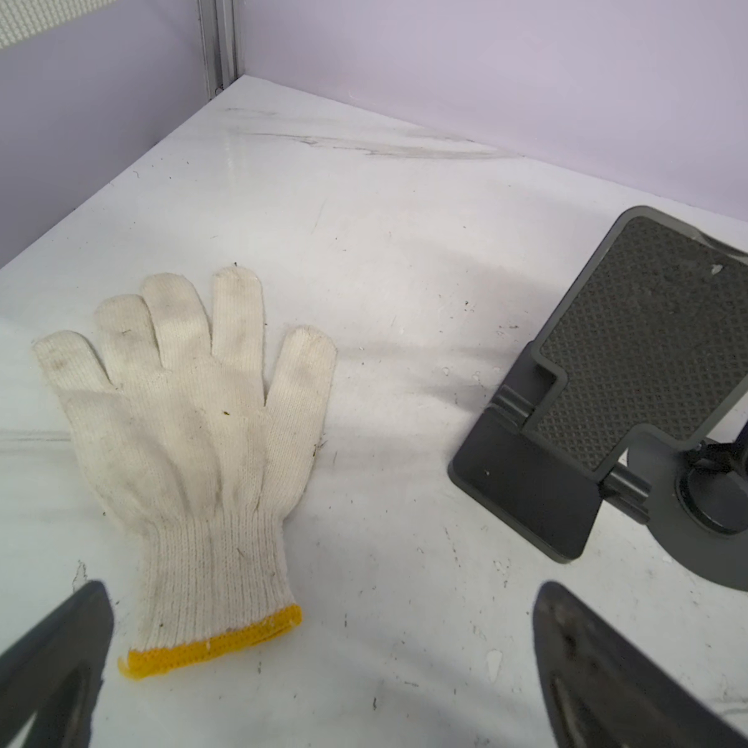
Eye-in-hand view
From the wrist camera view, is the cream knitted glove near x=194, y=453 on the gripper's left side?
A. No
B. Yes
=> B
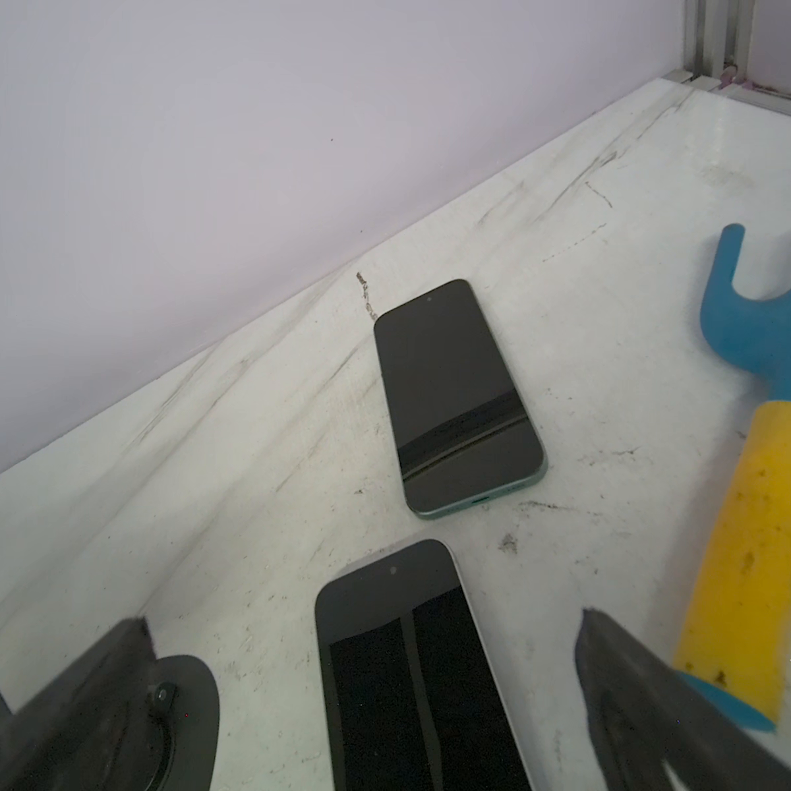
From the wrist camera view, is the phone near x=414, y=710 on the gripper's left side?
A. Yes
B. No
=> B
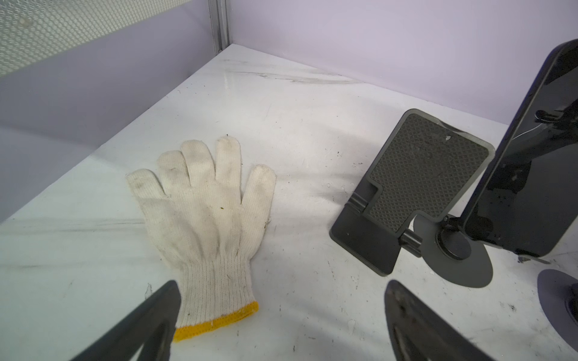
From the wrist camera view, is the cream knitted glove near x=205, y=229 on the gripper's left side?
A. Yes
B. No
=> A
